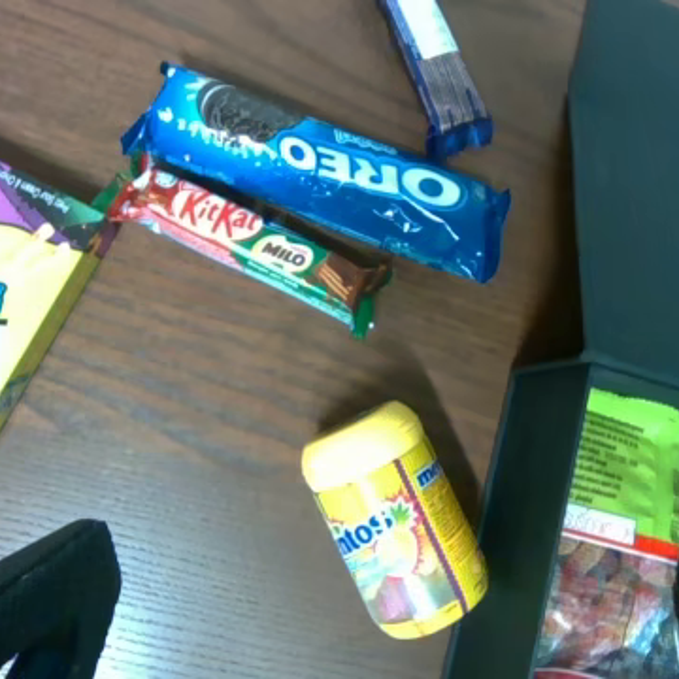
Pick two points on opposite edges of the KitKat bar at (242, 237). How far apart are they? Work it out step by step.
Actual size: about 12.7 cm
Edges: (127, 183), (374, 300)
Size in pixels = sqrt((374 - 127)^2 + (300 - 183)^2) = 273 px
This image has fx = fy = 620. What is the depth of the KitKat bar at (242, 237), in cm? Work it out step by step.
Depth = focal length * actual size / size in pixels = 620 * 12.7 / 273 = 28.8 cm
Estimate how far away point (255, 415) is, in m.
0.30
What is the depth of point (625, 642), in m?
0.30
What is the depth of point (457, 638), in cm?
30.2
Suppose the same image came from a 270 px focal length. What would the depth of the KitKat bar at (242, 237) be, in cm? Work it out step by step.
Depth = focal length * actual size / size in pixels = 270 * 12.7 / 273 = 12.6 cm
